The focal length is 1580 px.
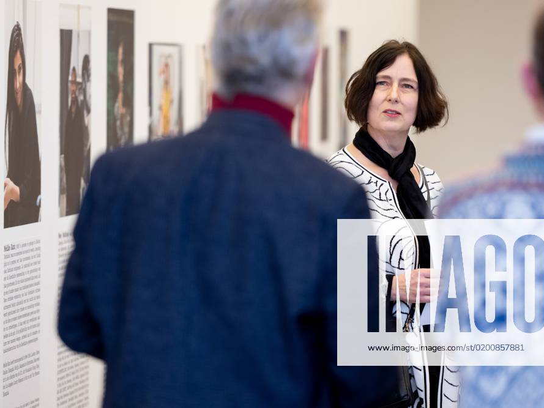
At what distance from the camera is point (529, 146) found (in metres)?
3.18

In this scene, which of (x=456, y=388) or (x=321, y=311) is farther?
(x=456, y=388)

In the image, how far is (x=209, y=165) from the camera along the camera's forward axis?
10.9 feet

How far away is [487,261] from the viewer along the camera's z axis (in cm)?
332

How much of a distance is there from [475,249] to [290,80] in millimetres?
540

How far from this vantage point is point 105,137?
8972mm

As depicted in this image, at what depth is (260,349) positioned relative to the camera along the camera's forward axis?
130 inches

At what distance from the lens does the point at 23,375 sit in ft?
24.6

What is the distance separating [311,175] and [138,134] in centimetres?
653

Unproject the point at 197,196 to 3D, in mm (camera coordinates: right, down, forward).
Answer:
(-158, -16, 3345)

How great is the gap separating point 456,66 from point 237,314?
16887 mm

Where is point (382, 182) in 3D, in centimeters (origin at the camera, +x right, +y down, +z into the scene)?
(45, -9, 649)

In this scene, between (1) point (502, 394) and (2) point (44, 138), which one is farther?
(2) point (44, 138)

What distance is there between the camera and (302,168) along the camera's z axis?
330cm

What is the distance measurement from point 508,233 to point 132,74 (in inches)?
252

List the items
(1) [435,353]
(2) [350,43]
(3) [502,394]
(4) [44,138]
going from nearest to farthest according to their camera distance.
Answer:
(3) [502,394], (1) [435,353], (4) [44,138], (2) [350,43]

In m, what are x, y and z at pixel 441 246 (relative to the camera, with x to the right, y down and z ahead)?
(0.62, 0.16, 5.82)

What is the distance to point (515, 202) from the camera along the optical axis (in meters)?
3.18

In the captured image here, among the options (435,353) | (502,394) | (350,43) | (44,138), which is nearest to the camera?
(502,394)

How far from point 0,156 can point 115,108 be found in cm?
220

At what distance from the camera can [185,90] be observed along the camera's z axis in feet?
35.4

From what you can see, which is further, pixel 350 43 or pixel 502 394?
pixel 350 43

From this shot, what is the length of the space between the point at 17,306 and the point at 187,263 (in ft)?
13.4
